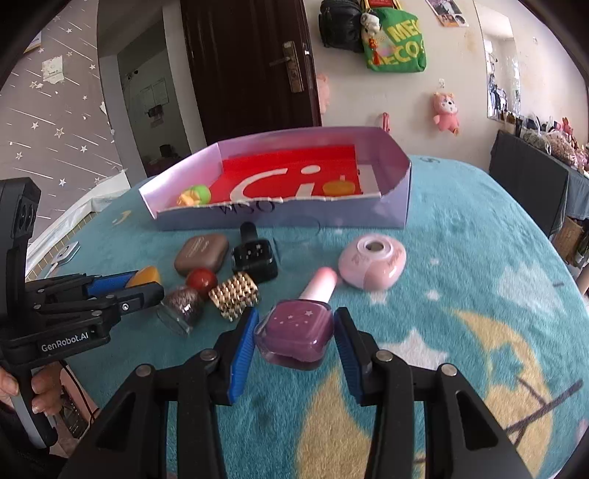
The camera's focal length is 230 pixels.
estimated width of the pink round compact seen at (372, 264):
4.5 cm
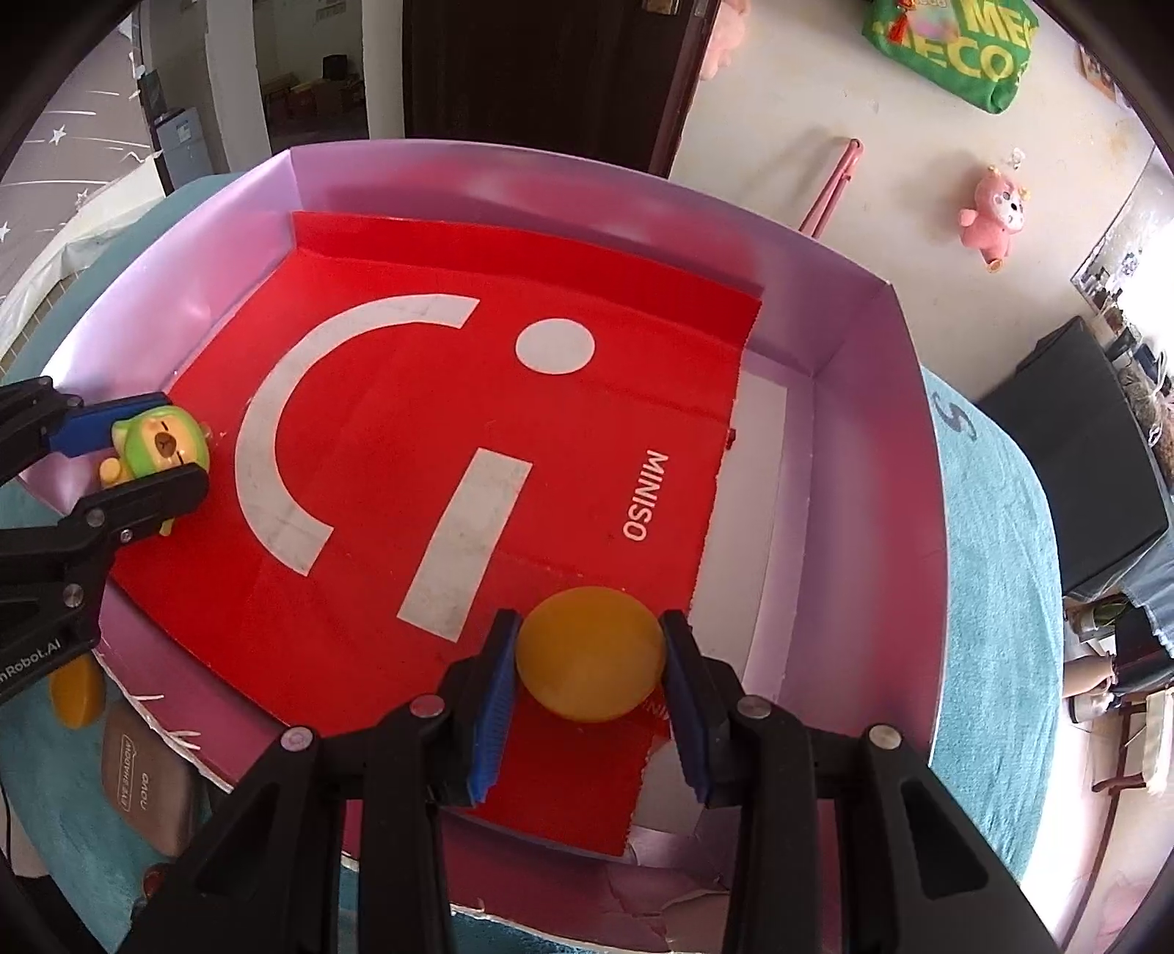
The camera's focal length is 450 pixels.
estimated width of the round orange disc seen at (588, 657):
3.7 cm
